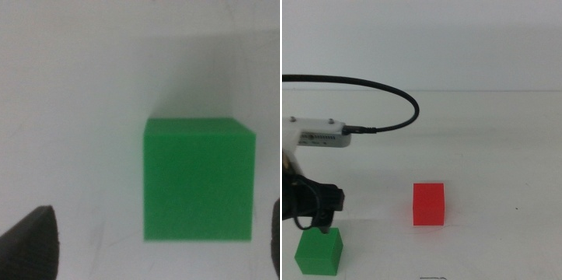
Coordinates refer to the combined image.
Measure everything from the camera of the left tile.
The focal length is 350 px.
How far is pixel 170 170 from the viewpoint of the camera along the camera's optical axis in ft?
0.503

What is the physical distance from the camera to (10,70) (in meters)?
0.196

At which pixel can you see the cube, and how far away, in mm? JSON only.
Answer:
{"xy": [198, 179], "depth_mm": 153}

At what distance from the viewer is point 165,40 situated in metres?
0.190

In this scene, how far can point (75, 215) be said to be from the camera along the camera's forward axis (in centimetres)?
21.0

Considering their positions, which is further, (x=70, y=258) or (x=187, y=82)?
(x=70, y=258)

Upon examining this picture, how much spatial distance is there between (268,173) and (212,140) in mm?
70

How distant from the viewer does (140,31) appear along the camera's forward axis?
0.190 meters

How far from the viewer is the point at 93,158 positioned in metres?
0.203

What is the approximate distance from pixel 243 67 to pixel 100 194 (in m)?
0.109

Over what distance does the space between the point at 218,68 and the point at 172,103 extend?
3.2 cm

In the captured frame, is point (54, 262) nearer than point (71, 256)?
Yes

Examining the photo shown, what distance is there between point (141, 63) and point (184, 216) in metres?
0.086

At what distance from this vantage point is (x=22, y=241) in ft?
0.311

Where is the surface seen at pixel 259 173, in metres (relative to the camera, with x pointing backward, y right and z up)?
(-0.201, 0.069, -0.020)

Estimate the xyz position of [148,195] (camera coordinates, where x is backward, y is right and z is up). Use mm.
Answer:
(-156, 4, -25)

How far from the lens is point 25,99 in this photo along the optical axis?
0.199 m

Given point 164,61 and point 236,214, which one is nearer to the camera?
point 236,214
